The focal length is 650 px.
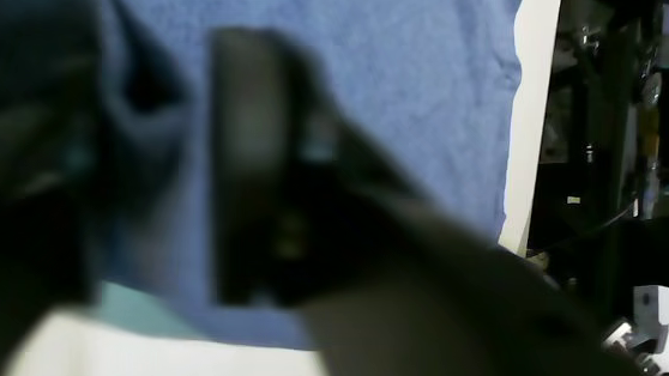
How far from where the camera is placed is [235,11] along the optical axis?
274 mm

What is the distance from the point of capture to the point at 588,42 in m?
1.110

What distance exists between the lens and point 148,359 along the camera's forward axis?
0.260 meters

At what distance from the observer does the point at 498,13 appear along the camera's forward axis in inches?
24.86

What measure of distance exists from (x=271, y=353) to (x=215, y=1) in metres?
0.183

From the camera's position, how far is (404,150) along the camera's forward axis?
47.5cm

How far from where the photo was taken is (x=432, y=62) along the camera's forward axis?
506mm

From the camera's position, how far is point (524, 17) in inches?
30.19

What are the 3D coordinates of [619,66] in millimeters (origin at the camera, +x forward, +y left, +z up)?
(1092, -424, 192)

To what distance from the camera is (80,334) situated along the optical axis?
0.224 metres

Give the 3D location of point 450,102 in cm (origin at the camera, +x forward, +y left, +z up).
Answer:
(55.7, -9.1, 7.1)

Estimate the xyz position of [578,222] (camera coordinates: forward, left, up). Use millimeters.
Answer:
(1029, -333, -42)

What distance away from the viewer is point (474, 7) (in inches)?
22.43

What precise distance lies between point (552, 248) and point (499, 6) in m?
0.473
